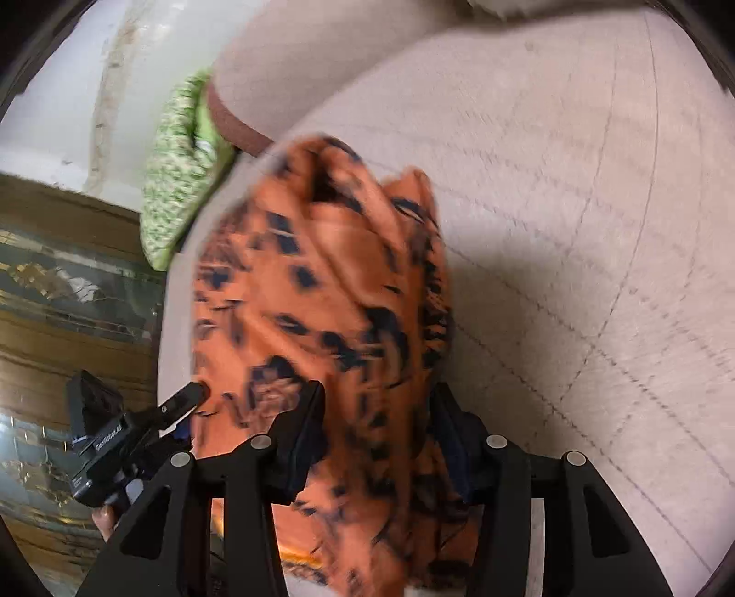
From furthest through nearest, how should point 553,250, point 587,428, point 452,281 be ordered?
point 452,281 > point 553,250 > point 587,428

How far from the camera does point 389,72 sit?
26.0 cm

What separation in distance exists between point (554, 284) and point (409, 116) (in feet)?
0.645

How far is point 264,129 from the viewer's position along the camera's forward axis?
414 millimetres

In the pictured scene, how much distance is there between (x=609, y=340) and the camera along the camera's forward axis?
3.80 inches

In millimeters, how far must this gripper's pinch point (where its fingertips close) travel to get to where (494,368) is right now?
62

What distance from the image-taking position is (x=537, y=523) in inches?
3.55

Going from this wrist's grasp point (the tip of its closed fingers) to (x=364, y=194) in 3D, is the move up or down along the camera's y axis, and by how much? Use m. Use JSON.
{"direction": "up", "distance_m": 0.092}

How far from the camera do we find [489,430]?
0.126m

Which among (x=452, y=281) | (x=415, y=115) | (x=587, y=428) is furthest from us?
(x=415, y=115)

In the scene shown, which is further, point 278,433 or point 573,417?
point 573,417

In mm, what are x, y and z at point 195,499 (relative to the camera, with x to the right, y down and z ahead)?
(-47, 50, 52)

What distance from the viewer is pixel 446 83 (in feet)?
0.629

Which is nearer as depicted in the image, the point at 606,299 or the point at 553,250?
the point at 606,299

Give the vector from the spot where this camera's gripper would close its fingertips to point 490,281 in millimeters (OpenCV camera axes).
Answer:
(64, -54, 13)

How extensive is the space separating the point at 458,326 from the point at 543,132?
14.3 cm

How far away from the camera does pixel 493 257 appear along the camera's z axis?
0.472 feet

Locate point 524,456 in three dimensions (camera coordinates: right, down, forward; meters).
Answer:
(0.044, 0.041, 0.064)

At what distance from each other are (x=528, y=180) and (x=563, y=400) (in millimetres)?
125

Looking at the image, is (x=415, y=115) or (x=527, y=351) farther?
(x=415, y=115)

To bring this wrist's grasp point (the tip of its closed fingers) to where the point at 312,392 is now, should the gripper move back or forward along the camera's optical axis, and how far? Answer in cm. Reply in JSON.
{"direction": "back", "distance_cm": 2.9}

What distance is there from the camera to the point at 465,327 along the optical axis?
0.481ft

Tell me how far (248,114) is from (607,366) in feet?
1.932

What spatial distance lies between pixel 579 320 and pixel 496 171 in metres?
0.104

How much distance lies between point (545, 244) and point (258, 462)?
158mm

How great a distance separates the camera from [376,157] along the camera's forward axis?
0.730 feet

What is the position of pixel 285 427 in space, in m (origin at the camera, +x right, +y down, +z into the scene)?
(-0.027, 0.037, 0.082)
